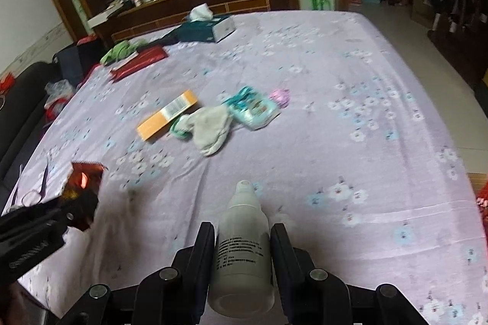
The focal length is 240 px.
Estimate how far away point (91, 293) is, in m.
0.063
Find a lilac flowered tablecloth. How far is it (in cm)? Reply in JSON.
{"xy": [340, 153], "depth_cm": 27.0}
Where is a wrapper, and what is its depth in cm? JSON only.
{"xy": [83, 182], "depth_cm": 18.9}
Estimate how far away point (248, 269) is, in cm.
9.2
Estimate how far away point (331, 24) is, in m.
0.531
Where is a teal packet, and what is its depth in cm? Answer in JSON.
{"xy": [253, 107], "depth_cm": 30.2}
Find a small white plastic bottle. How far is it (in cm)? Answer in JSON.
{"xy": [242, 249], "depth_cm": 10.0}
